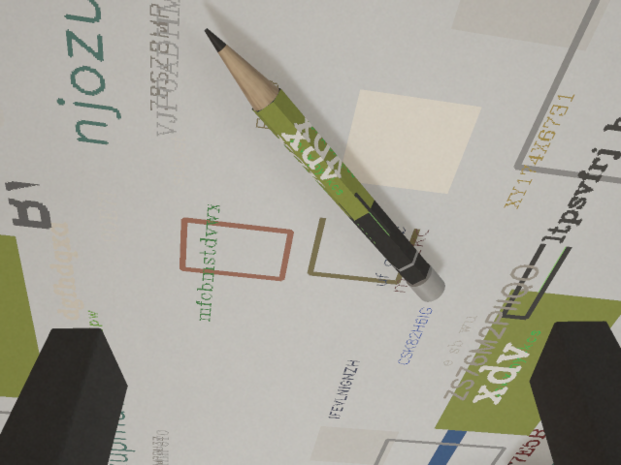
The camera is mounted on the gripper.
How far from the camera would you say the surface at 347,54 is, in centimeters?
Its depth is about 14.5 cm.
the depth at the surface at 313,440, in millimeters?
Around 261 mm.
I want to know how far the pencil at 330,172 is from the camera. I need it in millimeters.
Estimated at 157 mm.
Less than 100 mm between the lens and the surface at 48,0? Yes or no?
no
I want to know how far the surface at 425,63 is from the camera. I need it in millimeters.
It's about 147 mm away.
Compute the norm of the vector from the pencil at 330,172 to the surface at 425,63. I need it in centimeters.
Somewhere around 3.7 cm.
